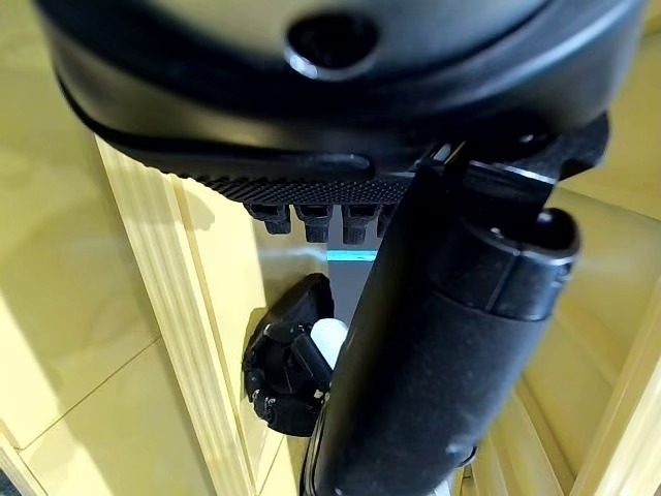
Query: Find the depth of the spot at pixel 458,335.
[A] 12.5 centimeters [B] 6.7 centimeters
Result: [B]
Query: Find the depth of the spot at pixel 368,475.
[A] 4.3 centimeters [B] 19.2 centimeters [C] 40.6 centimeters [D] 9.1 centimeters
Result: [D]
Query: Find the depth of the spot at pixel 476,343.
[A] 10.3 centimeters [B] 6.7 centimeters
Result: [B]
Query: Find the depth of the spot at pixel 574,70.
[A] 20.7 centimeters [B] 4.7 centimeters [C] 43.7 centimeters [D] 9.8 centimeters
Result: [B]
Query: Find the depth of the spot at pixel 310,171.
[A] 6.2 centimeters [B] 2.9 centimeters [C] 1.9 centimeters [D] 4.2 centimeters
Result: [A]
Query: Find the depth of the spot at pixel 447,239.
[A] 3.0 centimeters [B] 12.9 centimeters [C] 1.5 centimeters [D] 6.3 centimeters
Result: [D]
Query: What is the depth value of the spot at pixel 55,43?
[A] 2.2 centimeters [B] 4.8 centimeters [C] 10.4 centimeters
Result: [B]
